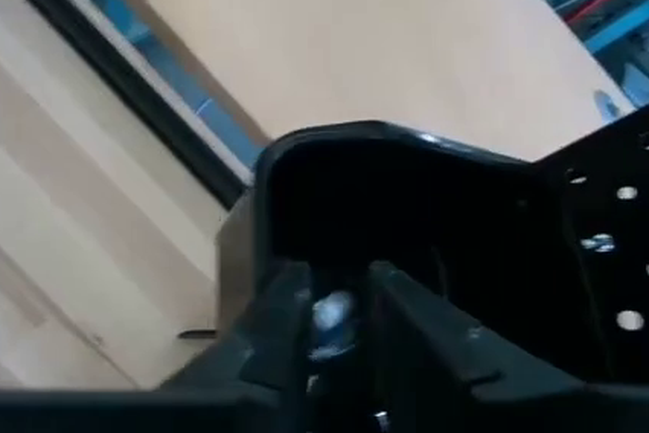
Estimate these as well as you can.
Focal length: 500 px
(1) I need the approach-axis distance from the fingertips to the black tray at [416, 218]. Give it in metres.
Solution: 0.05 m forward.
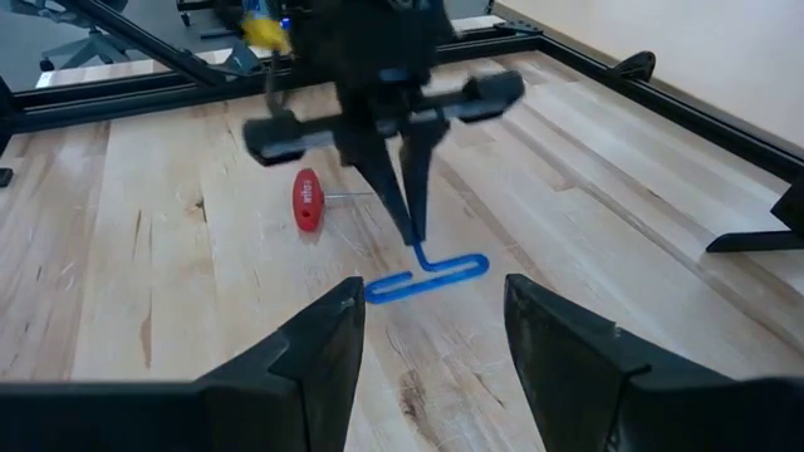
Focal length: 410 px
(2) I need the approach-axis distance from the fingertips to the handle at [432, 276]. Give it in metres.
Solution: 0.18 m forward.
